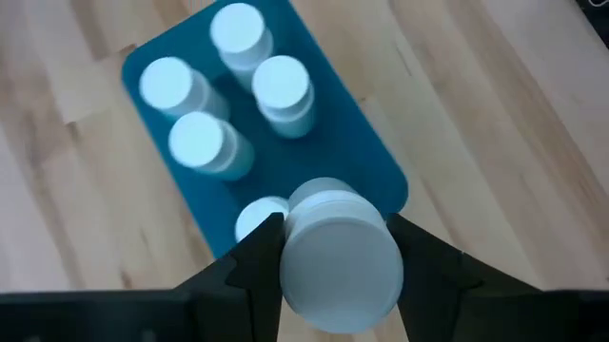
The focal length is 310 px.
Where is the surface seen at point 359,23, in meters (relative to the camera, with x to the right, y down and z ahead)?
(0.046, -0.133, 0.270)

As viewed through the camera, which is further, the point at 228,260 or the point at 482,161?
the point at 482,161

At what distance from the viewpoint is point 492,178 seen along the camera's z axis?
24.6 cm

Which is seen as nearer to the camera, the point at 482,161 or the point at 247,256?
the point at 247,256

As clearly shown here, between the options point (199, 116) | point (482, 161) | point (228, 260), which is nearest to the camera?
point (228, 260)

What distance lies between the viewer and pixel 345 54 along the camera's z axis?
26.7 centimetres

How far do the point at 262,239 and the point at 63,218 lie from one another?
273 mm

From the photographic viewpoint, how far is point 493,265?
9.36 inches

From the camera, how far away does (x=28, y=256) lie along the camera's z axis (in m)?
0.264

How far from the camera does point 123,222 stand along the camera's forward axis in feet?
0.860

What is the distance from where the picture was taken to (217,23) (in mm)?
202

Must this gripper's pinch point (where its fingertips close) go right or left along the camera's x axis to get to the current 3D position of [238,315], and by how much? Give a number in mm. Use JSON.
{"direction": "left", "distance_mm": 22}

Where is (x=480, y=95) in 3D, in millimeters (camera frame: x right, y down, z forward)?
(144, -66, 255)

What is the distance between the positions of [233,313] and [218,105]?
21.2cm

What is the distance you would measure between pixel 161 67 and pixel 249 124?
0.084m

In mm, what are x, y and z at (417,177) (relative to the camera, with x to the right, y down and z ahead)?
(90, 3, 250)

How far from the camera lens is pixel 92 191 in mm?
267

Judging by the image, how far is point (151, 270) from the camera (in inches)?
10.05

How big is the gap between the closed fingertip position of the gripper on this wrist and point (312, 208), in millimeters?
19

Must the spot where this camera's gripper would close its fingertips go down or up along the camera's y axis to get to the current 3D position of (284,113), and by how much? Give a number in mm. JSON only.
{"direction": "up", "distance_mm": 59}

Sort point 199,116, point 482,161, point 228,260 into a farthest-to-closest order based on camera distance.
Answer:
1. point 482,161
2. point 199,116
3. point 228,260

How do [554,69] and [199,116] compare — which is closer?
[199,116]

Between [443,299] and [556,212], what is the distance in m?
0.238

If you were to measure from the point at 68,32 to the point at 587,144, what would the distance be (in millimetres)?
464

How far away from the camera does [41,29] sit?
290mm

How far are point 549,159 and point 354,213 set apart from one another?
0.241 meters

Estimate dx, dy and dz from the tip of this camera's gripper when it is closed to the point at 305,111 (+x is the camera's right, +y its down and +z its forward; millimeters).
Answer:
(-11, -62, 103)
